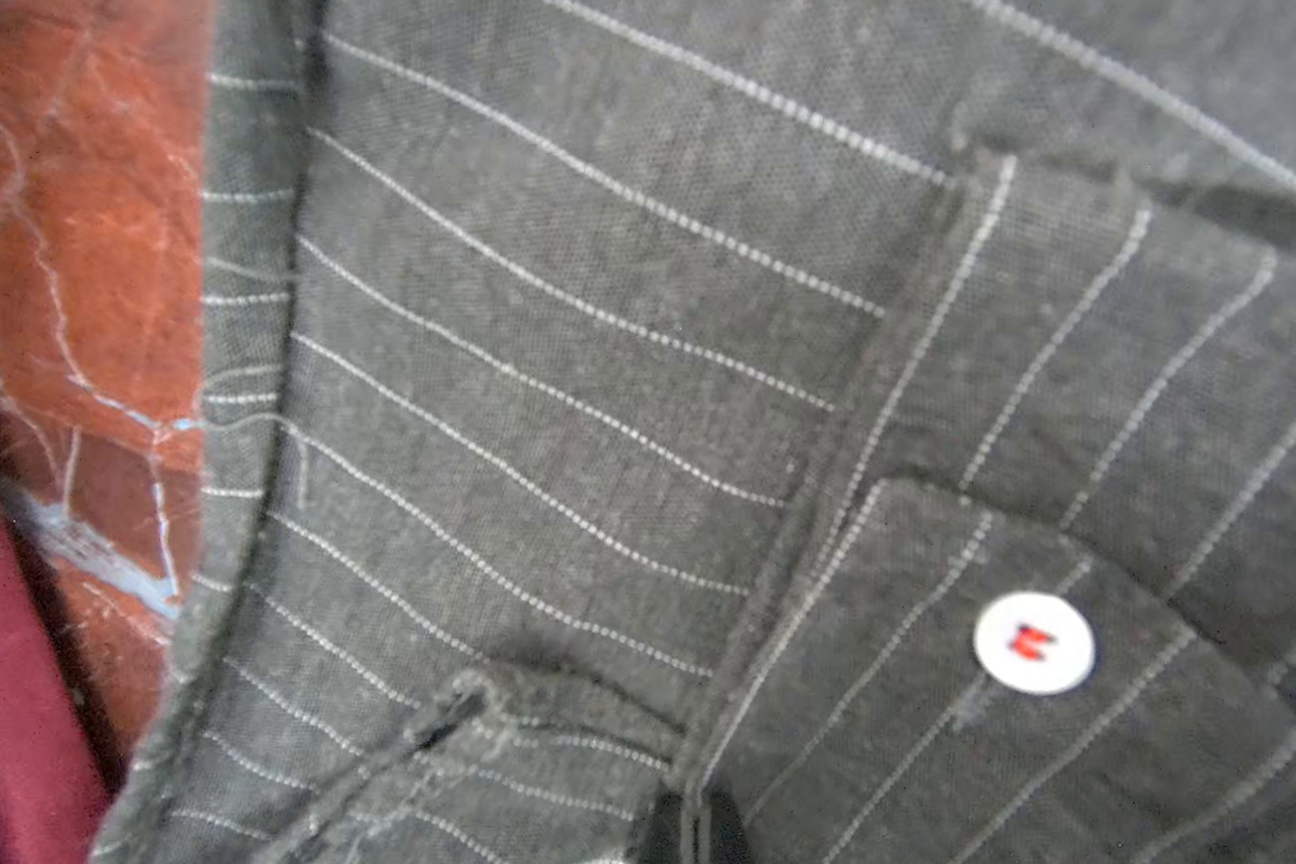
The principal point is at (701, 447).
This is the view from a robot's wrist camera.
Determine the vector, in cm, from the camera's origin to the round white button, with components along x right, y up, z backward.
=> (3.9, -2.1, -8.1)
